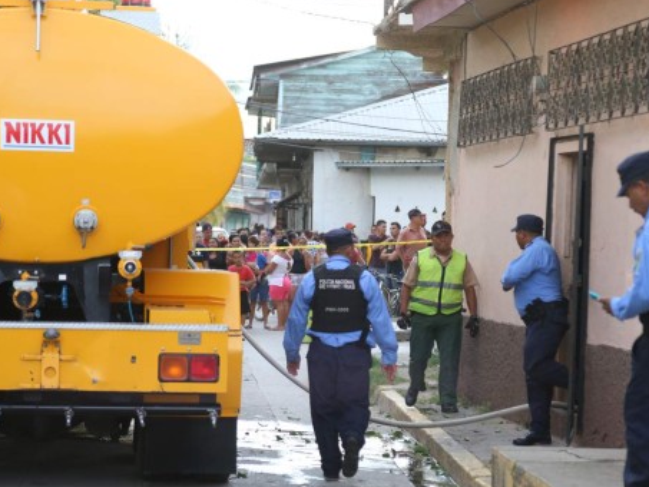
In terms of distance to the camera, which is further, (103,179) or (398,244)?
(398,244)

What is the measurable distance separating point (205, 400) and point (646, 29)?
4020mm

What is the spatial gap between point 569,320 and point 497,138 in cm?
289

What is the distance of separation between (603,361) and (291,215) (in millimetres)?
47546

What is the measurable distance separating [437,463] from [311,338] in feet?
5.91

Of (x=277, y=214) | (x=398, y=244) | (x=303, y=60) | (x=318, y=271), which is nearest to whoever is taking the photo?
(x=318, y=271)

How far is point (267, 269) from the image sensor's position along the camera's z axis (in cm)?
2755

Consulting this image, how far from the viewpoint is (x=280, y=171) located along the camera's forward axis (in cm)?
5370

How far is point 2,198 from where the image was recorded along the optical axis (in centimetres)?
866

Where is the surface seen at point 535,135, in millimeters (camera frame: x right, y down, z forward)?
(1786, -917, 12607)

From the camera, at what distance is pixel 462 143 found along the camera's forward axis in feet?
49.5

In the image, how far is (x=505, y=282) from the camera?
11.3 metres

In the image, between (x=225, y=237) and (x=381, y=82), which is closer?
(x=225, y=237)

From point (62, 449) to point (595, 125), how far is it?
15.7 feet

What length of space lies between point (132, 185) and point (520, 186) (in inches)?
200

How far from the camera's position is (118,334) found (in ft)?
28.1

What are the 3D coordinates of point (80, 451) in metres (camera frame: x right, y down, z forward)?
(-1.87, 1.60, 11.34)

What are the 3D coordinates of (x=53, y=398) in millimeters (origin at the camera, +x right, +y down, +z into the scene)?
(-1593, 915, 8702)

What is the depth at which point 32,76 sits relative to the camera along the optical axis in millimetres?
8681

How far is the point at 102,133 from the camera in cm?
872

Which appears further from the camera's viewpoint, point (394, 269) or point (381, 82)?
point (381, 82)

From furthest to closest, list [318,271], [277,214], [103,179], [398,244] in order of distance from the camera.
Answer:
[277,214] > [398,244] > [318,271] > [103,179]

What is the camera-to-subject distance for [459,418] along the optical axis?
40.5 feet
